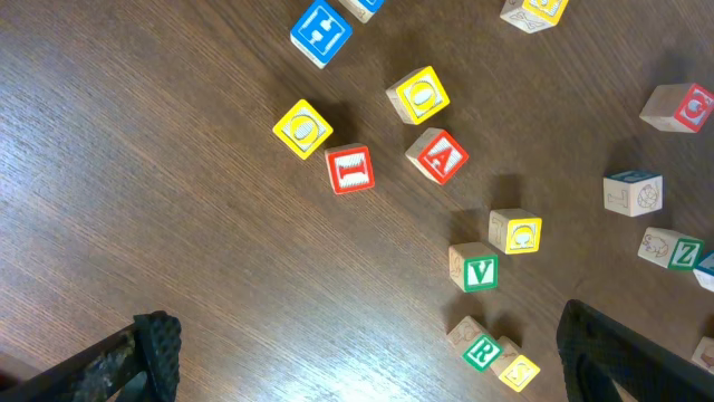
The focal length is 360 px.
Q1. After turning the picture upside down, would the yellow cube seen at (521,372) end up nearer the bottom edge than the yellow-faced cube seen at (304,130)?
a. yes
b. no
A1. b

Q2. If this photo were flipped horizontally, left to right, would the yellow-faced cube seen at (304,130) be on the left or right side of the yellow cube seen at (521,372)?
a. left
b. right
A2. b

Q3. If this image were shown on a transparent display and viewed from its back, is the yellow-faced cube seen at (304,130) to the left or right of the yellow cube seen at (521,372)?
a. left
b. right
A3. b

